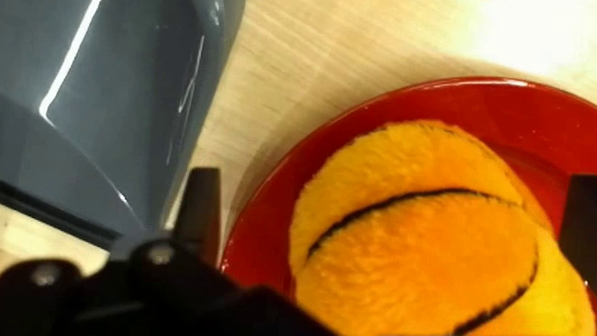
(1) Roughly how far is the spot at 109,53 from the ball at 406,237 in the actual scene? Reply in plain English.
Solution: The distance is about 7 inches.
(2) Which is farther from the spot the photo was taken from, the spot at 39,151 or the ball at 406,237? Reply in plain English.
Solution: I think the spot at 39,151.
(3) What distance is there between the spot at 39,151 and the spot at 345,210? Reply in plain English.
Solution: They're about 7 inches apart.
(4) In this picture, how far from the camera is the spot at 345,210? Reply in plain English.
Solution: Roughly 10 inches from the viewpoint.
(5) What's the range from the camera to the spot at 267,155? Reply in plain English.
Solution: The depth is 13 inches.
